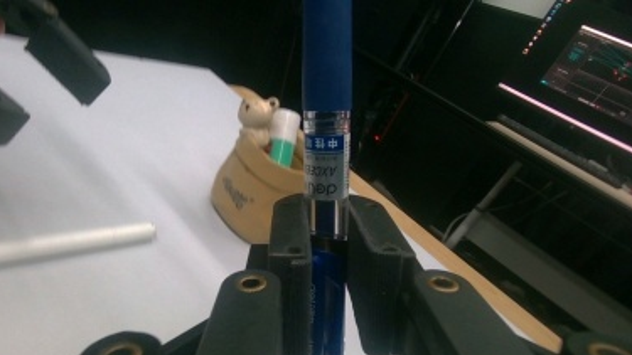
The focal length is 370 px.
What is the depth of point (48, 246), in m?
0.210
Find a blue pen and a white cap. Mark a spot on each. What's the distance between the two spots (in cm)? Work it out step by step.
Blue pen: at (329, 24), depth ≈ 8.3 cm
White cap: at (285, 120), depth ≈ 29.8 cm
Offset in the image plane ≈ 2.8 cm
Depth offset = 29.8 - 8.3 = 21.5 cm
Total distance = sqrt(offset in the image plane^2 + depth offset^2) = sqrt(2.8^2 + 21.5^2) = 21.7 cm
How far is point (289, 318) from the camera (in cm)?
7.4
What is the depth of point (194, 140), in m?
0.408
